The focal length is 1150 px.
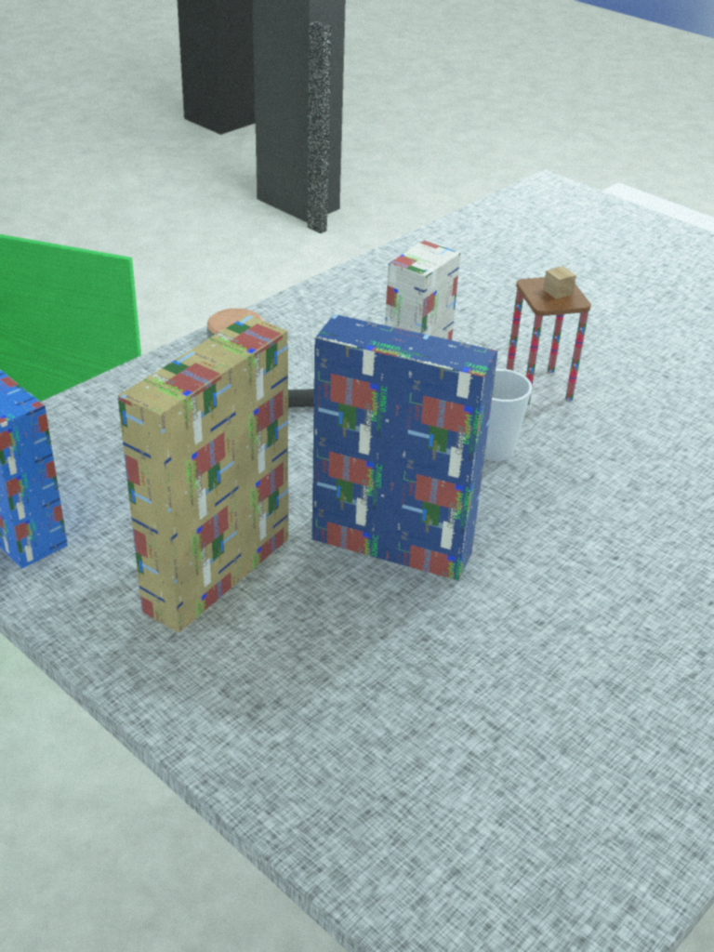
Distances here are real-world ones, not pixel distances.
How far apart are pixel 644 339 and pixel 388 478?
67.7 cm

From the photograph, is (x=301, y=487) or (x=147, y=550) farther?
(x=301, y=487)

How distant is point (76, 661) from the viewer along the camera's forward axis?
1212 mm

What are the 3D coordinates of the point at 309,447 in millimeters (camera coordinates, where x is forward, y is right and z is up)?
(1524, -64, 38)

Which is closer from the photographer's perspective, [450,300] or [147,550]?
[147,550]

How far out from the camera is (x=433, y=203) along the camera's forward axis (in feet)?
13.09

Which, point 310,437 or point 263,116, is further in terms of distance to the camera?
point 263,116

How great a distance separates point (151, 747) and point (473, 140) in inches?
146.76

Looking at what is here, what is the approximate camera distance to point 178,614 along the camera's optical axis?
123.3 cm

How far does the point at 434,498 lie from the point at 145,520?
0.32 m

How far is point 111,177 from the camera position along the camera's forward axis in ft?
13.34

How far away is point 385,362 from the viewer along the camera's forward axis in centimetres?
118.9

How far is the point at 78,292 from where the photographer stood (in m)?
2.38

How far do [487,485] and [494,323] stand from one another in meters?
0.41

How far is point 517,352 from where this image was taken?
5.675 ft

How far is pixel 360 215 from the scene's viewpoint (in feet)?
12.77

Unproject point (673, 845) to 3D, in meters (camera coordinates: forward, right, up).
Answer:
(1.060, 0.293, -0.342)
